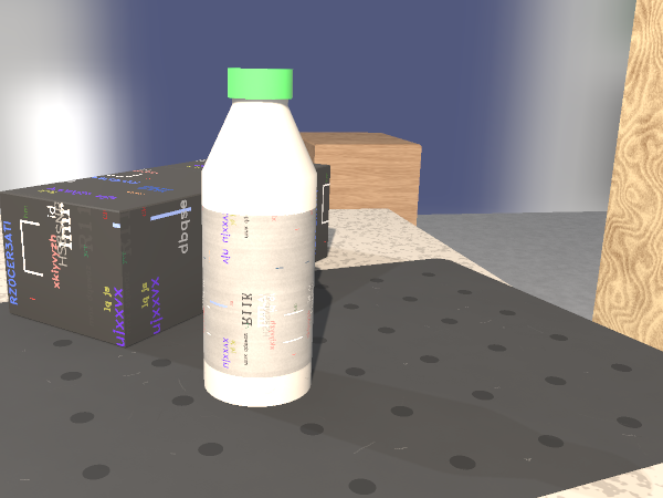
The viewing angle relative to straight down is 75 degrees.
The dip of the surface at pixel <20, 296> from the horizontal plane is 90 degrees.
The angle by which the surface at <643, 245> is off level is 90 degrees.
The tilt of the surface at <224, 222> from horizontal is 90 degrees.
